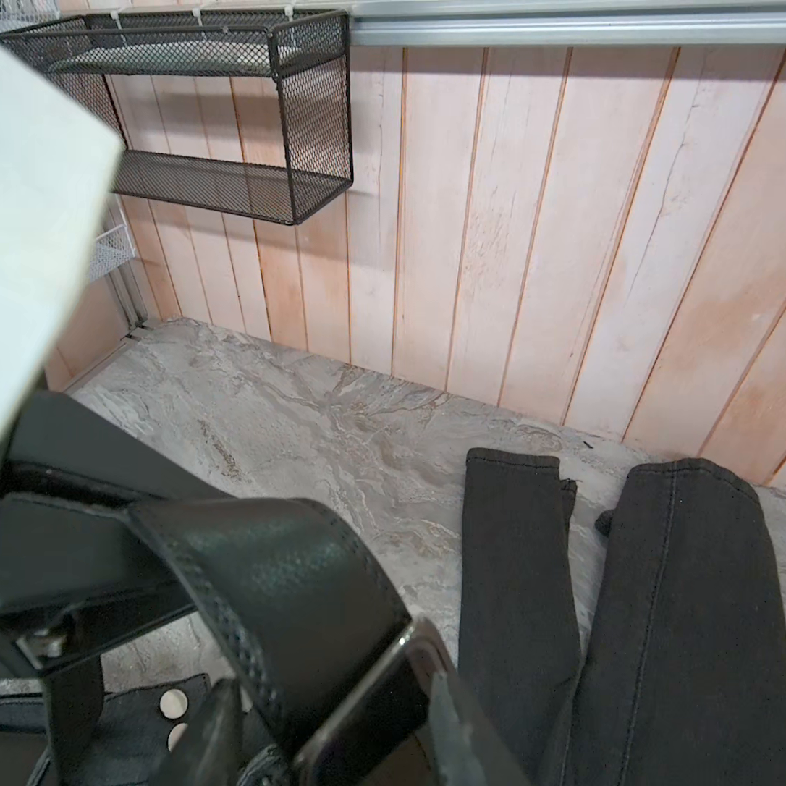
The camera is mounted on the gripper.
[INFO] sideways alignment to the trousers at [645, 728]: 8.6 in right
[INFO] depth reading for the trousers at [645, 728]: 13.8 in
